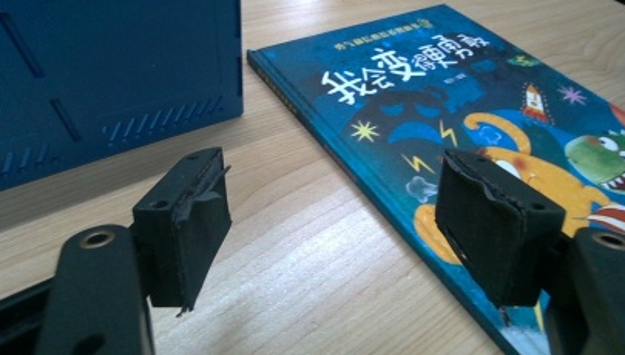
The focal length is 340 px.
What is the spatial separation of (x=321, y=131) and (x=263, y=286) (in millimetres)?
93

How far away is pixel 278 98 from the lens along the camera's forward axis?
0.725 feet

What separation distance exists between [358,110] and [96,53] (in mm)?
140

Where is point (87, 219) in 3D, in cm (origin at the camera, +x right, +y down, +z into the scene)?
(-10.3, 1.9, 15.2)

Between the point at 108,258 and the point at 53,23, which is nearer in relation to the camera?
the point at 108,258

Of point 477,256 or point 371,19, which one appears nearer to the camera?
point 477,256

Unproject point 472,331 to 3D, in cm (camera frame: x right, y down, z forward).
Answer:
(6.9, 6.6, 14.4)

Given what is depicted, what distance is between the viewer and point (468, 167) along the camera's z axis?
9.2 centimetres

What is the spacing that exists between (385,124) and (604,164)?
14.0 cm

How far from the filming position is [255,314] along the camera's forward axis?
0.137m

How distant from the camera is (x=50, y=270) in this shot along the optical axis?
13.7cm

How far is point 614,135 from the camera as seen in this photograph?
0.228 m

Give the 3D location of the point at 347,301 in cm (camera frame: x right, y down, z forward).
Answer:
(1.5, 5.4, 14.5)

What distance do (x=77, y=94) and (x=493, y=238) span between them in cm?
16.5

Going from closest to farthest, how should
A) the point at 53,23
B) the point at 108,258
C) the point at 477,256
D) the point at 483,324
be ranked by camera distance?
the point at 108,258 → the point at 477,256 → the point at 53,23 → the point at 483,324

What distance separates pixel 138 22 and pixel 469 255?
0.486 ft

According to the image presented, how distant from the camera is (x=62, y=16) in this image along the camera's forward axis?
11.9cm

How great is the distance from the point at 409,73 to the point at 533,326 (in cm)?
17.3

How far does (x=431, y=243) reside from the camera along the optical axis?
16.0cm

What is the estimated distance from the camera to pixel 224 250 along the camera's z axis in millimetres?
152

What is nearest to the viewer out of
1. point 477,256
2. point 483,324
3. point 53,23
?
point 477,256

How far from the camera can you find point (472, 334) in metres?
0.143

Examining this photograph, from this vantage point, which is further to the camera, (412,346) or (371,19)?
(371,19)
